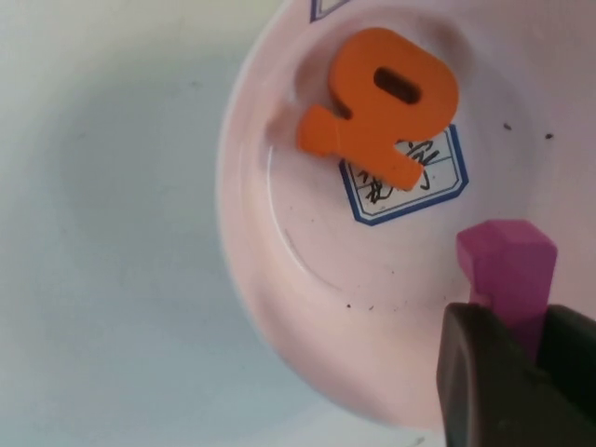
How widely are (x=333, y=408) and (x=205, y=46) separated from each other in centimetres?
11.6

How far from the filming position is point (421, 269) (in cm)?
17.8

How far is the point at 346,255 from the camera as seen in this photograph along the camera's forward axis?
0.571ft

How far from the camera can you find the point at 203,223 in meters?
0.165

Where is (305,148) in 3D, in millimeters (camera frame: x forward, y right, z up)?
(155, 4, 23)

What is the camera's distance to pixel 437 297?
0.590 feet

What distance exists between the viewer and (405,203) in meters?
0.175

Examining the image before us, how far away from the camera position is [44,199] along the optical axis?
154mm

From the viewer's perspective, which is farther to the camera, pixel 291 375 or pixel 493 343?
pixel 291 375

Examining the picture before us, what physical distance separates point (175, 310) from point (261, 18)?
0.286ft

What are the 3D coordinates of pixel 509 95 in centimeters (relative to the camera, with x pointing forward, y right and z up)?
(17.2, 6.6, 4.1)

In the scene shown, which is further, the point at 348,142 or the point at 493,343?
the point at 348,142

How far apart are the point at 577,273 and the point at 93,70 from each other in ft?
0.508

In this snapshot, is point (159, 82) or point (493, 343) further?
point (159, 82)

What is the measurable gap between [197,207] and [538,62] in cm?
10.8

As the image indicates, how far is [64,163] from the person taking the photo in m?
0.154

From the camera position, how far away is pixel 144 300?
0.538ft

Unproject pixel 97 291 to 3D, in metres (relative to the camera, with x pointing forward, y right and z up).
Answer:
(0.161, -0.055, -0.017)

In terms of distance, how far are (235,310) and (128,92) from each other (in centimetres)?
6.9

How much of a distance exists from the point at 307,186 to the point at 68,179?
6.7cm

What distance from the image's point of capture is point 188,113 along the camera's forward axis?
0.156 m
